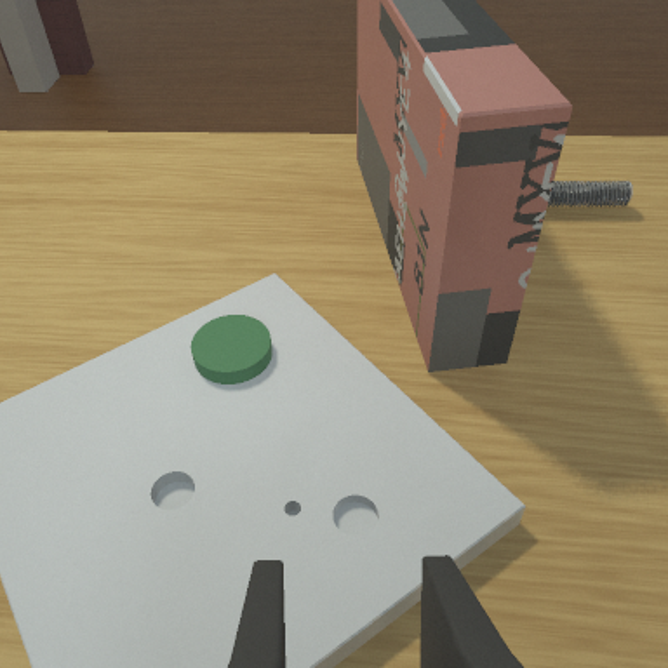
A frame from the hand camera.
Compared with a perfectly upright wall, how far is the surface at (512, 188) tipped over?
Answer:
approximately 0 deg
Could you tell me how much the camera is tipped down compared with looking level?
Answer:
approximately 45 deg
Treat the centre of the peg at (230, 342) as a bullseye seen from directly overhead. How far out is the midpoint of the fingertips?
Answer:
approximately 5 in
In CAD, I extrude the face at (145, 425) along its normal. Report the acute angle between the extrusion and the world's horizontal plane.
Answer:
approximately 90 deg
